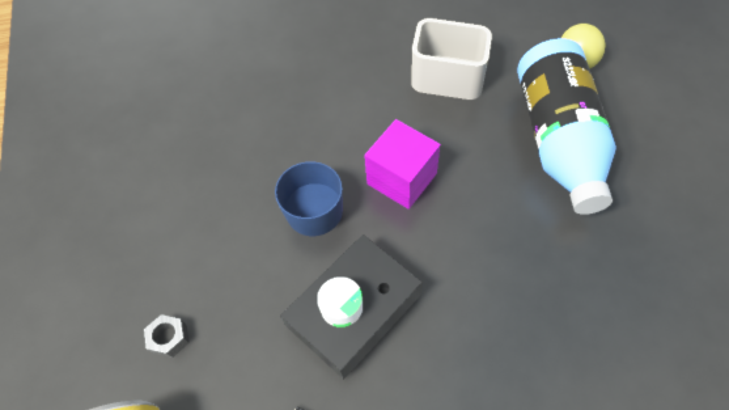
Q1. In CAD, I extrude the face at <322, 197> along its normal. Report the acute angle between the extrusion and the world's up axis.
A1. 0°.

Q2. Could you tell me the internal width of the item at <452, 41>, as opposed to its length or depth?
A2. 0.041 metres.

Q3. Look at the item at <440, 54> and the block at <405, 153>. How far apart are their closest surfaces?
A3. 0.070 metres.

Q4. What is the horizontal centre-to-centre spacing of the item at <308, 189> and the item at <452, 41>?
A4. 0.189 metres.

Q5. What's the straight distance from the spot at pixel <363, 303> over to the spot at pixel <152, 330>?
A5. 0.153 metres.

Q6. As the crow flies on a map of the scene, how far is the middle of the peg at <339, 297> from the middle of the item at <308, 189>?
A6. 0.097 metres.

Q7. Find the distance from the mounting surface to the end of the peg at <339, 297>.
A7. 0.019 metres.

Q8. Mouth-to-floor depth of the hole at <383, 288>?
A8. 0.009 metres.

